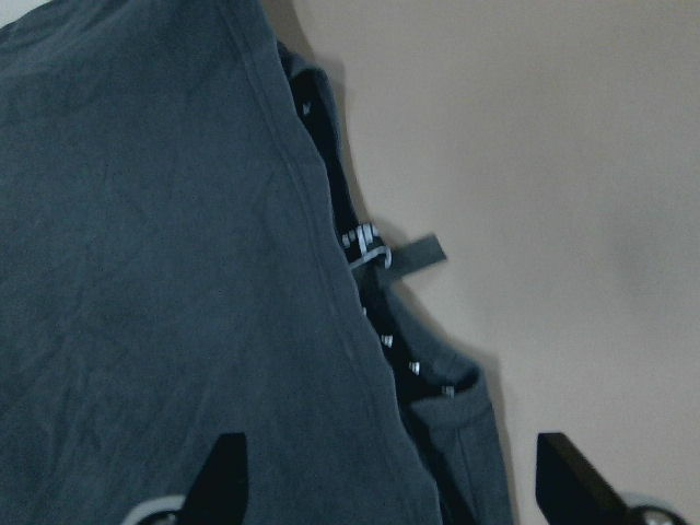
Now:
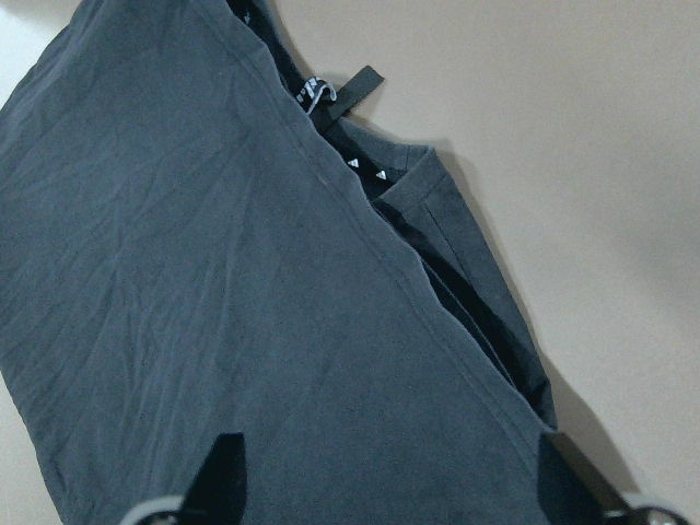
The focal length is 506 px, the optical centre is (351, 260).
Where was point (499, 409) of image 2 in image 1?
out of view
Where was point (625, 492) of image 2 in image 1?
out of view
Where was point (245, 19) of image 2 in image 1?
[304, 110]
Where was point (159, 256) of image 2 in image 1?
[123, 343]
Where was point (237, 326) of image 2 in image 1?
hidden
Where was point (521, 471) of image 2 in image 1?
out of view
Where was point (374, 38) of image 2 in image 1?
[446, 201]
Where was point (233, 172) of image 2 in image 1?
[242, 286]
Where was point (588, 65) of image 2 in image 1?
out of view
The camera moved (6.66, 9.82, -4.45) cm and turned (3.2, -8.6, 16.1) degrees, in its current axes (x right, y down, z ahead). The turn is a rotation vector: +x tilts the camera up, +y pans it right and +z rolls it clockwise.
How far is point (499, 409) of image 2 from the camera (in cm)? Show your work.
Match in image 1: out of view, so can't triangulate
Estimated depth ≈ 23.6 cm
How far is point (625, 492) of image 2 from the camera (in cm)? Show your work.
Match in image 1: out of view, so can't triangulate
Estimated depth ≈ 21.5 cm
